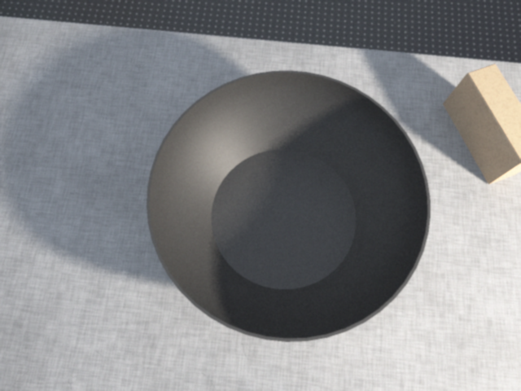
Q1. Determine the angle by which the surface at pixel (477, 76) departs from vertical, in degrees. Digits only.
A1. 90

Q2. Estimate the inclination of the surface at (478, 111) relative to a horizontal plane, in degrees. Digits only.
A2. 90

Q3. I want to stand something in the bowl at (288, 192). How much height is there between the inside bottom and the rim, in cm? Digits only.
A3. 6

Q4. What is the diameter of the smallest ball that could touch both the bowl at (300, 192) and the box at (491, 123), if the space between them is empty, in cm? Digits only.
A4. 7

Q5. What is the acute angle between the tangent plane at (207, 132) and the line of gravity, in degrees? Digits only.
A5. 31

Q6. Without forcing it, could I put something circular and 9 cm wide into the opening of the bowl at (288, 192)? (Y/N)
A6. Y

